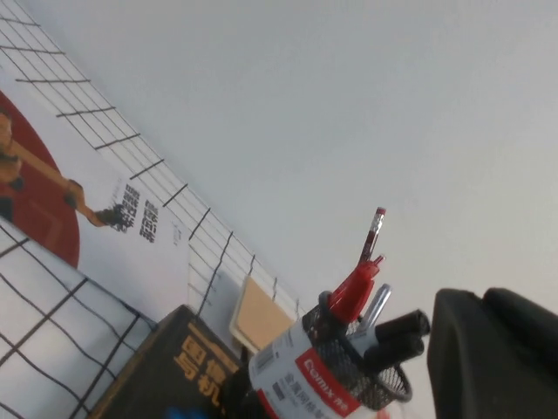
The camera depth at the point at [297, 378] is 33.7 centimetres.
The distance of the point at [404, 189] from the point at [282, 392] is about 47.9 centimetres.
The nearer to the camera, of the point at [106, 54] and the point at [0, 344], is the point at [0, 344].
The nearer to the camera, of the point at [282, 392] and the point at [404, 189], is the point at [282, 392].
The straight-line distance between the point at [297, 378] and the point at [106, 54] is 59.0 centimetres.
